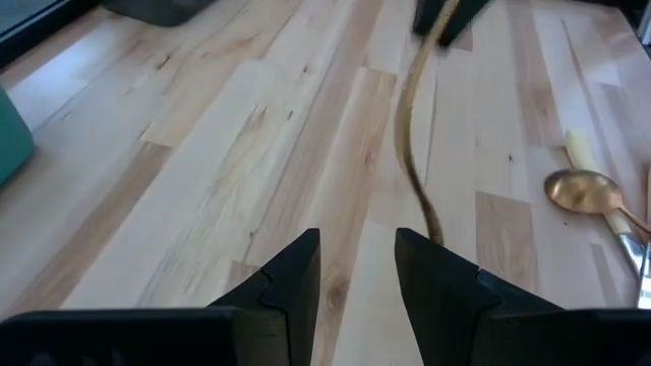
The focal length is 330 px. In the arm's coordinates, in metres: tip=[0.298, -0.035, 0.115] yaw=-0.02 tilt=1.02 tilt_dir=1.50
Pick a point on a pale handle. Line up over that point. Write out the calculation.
Pale handle: pixel (577, 143)
Spot straight below the gripper: (328, 338)
Gap right in the image ≈ 0.244 m
Gap up in the image ≈ 0.179 m
Image right, in the arm's axes = (cos(yaw), sin(yaw)) = (cos(-0.02), sin(-0.02)) = (1.000, -0.020)
Image up, in the arm's axes = (-sin(yaw), cos(yaw)) = (0.020, 1.000)
Move = gap right · image right + gap up · image up = 0.244 · (1.000, -0.020) + 0.179 · (0.020, 1.000) = (0.248, 0.174) m
Target = tip + move = (0.298, -0.035) + (0.248, 0.174) = (0.546, 0.139) m
Length of the move = √(0.248² + 0.174²) = 0.303 m
Lined up before the move (within 0.02 m)? 0.303 ≥ 0.02, so no
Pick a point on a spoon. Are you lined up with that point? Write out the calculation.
Spoon: pixel (580, 189)
Spot straight below the gripper: (328, 338)
Gap right in the image ≈ 0.210 m
Gap up in the image ≈ 0.114 m
Image right, in the arm's axes = (cos(yaw), sin(yaw)) = (cos(-0.02), sin(-0.02)) = (1.000, -0.020)
Image up, in the arm's axes = (-sin(yaw), cos(yaw)) = (0.020, 1.000)
Move = gap right · image right + gap up · image up = 0.210 · (1.000, -0.020) + 0.114 · (0.020, 1.000) = (0.212, 0.110) m
Target = tip + move = (0.298, -0.035) + (0.212, 0.110) = (0.510, 0.075) m
Length of the move = √(0.212² + 0.110²) = 0.239 m
Lined up (within 0.02 m)? 0.239 ≥ 0.02, so no
